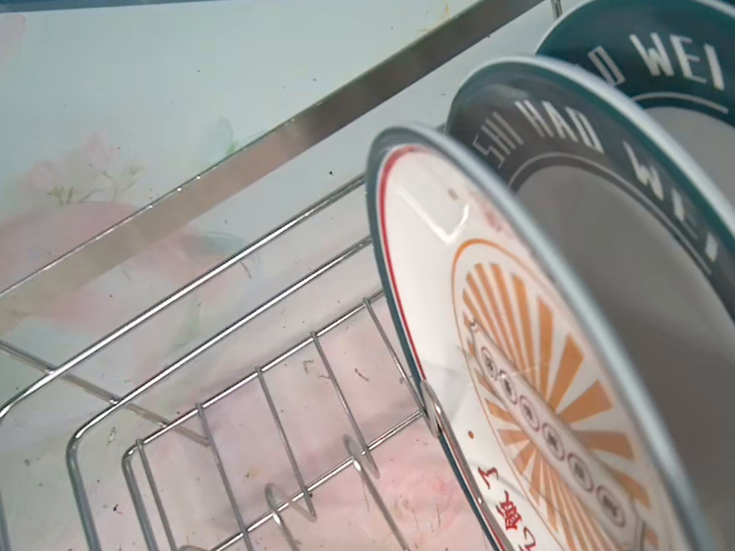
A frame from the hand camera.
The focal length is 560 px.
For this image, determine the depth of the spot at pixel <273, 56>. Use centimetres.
The depth is 42 centimetres.
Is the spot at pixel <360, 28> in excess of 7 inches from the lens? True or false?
true
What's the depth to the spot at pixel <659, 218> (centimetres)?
10 centimetres or so.
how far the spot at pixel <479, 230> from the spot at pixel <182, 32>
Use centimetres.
They're about 37 centimetres apart.
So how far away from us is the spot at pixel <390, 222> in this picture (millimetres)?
Close to 189 millimetres.
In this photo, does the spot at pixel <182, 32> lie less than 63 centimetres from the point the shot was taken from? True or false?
true
